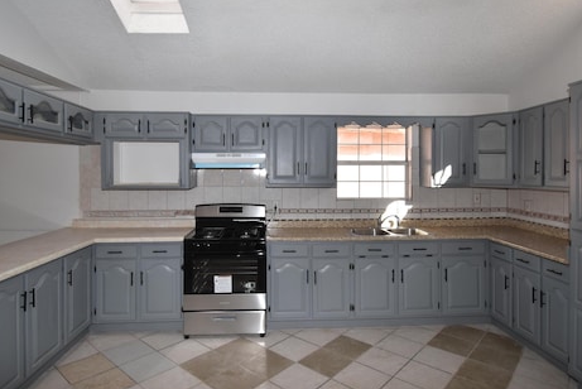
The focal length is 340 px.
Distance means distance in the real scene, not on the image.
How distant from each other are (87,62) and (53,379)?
2.82 meters

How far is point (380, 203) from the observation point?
4.13m

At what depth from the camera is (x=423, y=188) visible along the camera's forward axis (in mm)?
4202

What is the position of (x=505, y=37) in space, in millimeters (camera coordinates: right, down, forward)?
(2050, -1513, 3273)

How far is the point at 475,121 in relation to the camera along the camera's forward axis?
12.7ft

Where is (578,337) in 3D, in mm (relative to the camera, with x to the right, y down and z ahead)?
(1981, 981, 2499)

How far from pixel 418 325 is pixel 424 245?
804 mm

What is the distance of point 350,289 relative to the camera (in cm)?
347

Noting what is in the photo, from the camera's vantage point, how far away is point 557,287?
2.77 metres

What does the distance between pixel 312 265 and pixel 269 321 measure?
2.23 ft

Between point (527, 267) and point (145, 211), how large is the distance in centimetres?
383

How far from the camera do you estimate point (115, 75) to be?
11.6 feet

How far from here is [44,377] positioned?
259 cm

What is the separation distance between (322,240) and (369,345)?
1.00 m

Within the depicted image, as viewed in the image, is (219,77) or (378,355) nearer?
(378,355)

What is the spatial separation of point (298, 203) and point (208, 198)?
105 centimetres

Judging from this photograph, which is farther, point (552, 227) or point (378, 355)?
point (552, 227)

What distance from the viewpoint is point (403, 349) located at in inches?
122

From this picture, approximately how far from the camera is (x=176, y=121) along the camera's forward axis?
3.55 m

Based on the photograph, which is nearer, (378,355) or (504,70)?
(378,355)

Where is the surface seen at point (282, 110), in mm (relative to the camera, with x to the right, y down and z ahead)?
(-111, -993, 3974)
